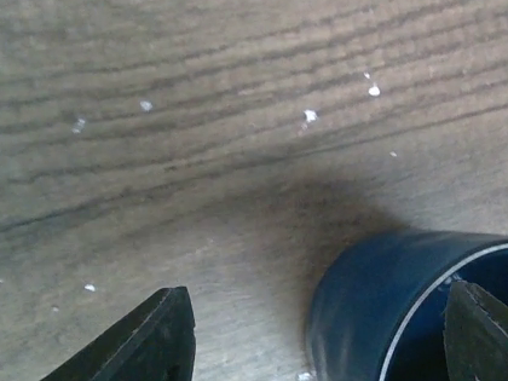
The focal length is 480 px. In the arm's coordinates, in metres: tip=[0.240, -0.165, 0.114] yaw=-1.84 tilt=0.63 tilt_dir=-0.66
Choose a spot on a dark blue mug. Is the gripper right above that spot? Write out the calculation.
Dark blue mug: pixel (375, 323)
Going straight down, the gripper lands at: (252, 261)
Gap right in the picture ≈ 0.026 m
Gap up in the picture ≈ -0.011 m
Picture right, in the arm's axes = (cos(yaw), sin(yaw)) = (cos(-1.84), sin(-1.84)) = (-0.266, -0.964)
Picture up, in the arm's axes = (-sin(yaw), cos(yaw)) = (0.964, -0.266)
Move = gap right · picture right + gap up · picture up = 0.026 · (-0.266, -0.964) + (-0.011) · (0.964, -0.266) = (-0.018, -0.022) m
Goal = tip + move = (0.240, -0.165) + (-0.018, -0.022) = (0.222, -0.187) m
Distance to move = √((-0.018)² + (-0.022)²) = 0.028 m
Lined up (within 0.02 m)? 0.028 ≥ 0.02, so no
